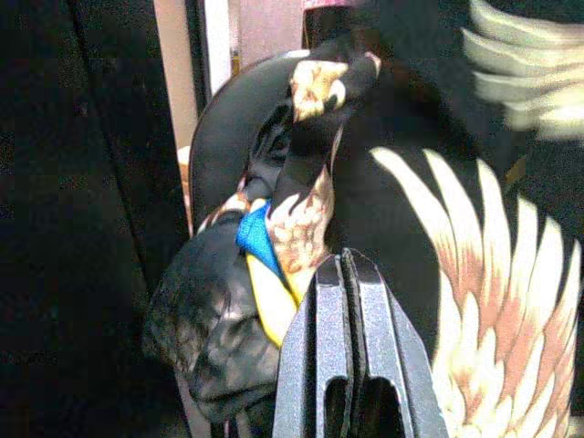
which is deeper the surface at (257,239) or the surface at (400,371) the surface at (257,239)
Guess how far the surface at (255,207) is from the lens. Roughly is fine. around 26cm
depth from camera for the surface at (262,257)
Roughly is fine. around 21cm
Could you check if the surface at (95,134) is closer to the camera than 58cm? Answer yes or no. yes
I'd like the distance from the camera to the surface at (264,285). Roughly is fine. around 19cm
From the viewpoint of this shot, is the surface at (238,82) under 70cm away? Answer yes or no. yes
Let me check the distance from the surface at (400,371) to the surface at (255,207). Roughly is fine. around 20cm
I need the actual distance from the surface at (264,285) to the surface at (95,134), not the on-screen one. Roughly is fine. around 15cm
